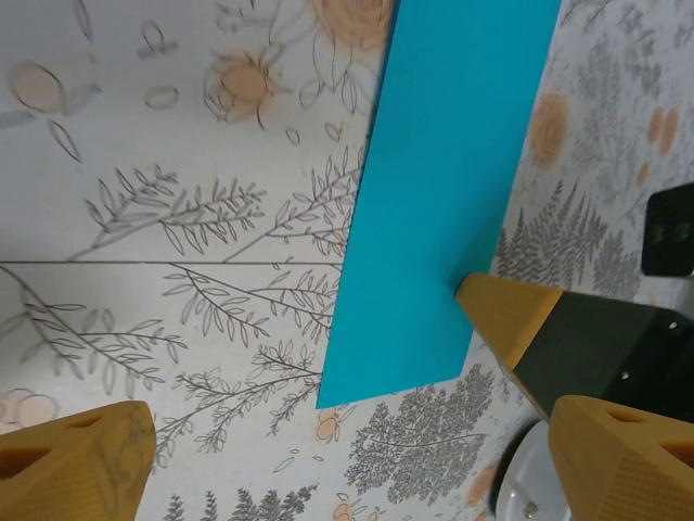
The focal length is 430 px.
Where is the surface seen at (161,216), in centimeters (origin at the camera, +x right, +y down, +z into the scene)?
(-4.9, -1.2, 11.4)

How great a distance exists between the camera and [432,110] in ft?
0.554

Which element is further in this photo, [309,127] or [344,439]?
[344,439]

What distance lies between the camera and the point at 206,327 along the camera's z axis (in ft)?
0.429

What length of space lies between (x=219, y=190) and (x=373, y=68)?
69mm

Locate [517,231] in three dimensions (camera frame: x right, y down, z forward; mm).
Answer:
(98, -16, 239)

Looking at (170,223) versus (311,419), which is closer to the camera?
(170,223)

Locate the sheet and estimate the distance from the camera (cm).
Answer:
(445, 195), 18.7 cm

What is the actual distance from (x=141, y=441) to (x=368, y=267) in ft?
0.333

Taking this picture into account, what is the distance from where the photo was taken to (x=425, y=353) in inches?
8.25

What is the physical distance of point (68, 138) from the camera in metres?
0.097

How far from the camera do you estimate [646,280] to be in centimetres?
43.8

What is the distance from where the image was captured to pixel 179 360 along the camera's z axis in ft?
0.420

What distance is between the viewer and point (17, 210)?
0.094 metres

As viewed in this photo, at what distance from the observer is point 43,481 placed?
0.063 metres

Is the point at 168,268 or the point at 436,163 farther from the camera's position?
the point at 436,163

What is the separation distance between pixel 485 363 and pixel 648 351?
106 mm
